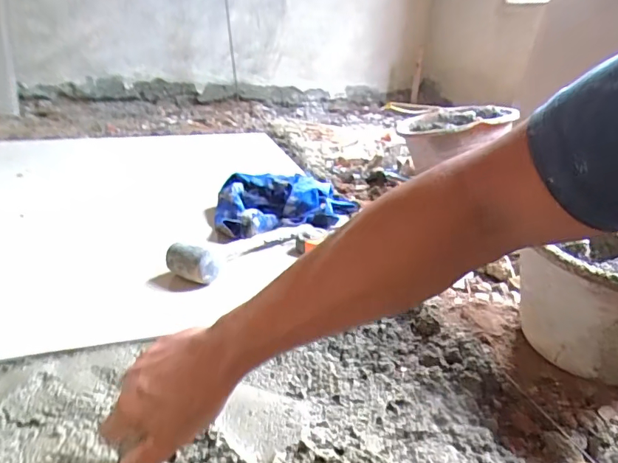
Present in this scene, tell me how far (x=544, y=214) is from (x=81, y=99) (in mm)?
2442

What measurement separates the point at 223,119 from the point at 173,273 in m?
1.577

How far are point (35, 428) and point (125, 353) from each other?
0.422ft

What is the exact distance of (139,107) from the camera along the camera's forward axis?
2.288 metres

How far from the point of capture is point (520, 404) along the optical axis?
55.3 cm

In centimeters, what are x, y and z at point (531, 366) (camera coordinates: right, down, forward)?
(30.7, 18.7, 62.5)

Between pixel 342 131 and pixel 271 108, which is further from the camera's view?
pixel 271 108

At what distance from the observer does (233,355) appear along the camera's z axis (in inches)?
12.25

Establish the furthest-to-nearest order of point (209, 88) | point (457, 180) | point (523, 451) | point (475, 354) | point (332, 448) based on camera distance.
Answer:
point (209, 88) → point (475, 354) → point (523, 451) → point (332, 448) → point (457, 180)

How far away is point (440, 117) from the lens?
3.462ft

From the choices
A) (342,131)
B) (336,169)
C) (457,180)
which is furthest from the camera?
(342,131)

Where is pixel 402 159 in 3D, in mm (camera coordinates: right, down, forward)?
(292, -225, 1412)

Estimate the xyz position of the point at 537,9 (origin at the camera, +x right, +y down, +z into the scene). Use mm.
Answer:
(884, -863, 1757)

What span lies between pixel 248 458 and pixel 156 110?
2.116 m

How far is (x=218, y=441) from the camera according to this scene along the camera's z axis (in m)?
0.457

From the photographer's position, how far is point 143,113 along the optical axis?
2.264 m

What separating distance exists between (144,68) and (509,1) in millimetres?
1707

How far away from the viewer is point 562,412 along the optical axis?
21.41 inches

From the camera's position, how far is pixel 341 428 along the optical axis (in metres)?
0.476

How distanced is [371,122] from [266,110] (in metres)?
0.582

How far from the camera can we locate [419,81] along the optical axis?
7.529ft

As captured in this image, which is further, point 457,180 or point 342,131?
point 342,131

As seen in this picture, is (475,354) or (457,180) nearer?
(457,180)
